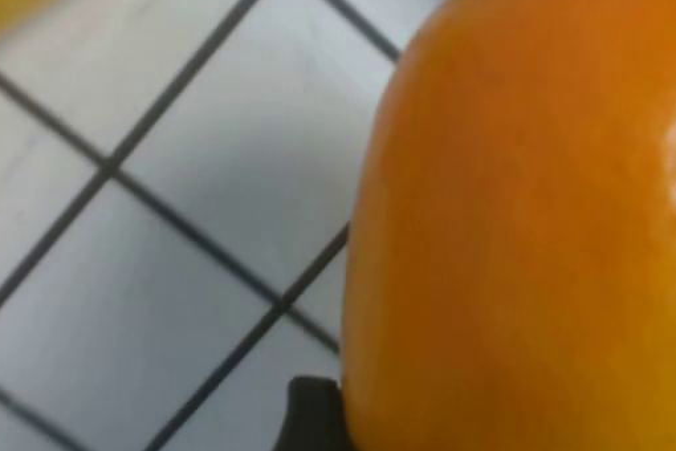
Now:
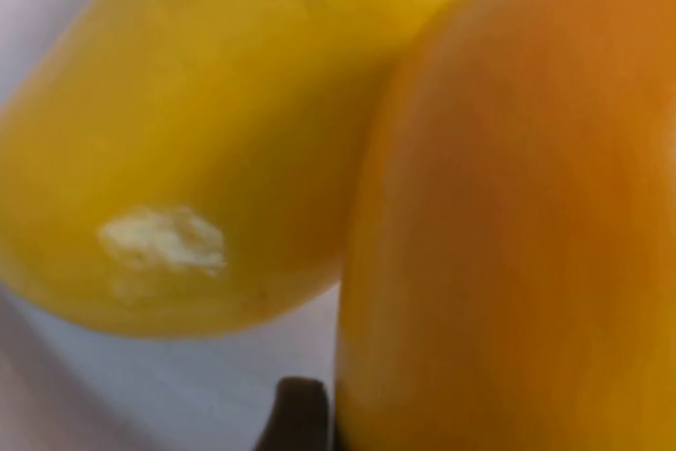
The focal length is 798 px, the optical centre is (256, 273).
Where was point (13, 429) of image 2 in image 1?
out of view
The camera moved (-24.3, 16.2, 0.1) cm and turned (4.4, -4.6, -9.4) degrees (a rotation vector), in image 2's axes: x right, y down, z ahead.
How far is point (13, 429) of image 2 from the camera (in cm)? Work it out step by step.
In image 1: out of view, so can't triangulate
Depth ≈ 16.9 cm
